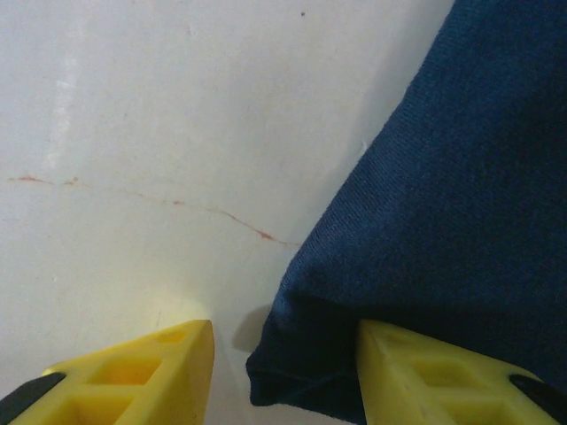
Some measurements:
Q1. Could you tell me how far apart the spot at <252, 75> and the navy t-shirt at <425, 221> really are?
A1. They're about 5.1 cm apart.

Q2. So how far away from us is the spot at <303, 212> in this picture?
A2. About 8.8 cm.

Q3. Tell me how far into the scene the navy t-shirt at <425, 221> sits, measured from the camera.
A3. The camera is 7.9 cm from the navy t-shirt at <425, 221>.

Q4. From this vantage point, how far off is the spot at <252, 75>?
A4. The camera is 7.8 cm from the spot at <252, 75>.

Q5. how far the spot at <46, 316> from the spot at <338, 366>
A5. roughly 8.0 cm

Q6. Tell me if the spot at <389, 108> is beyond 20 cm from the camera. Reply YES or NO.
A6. NO

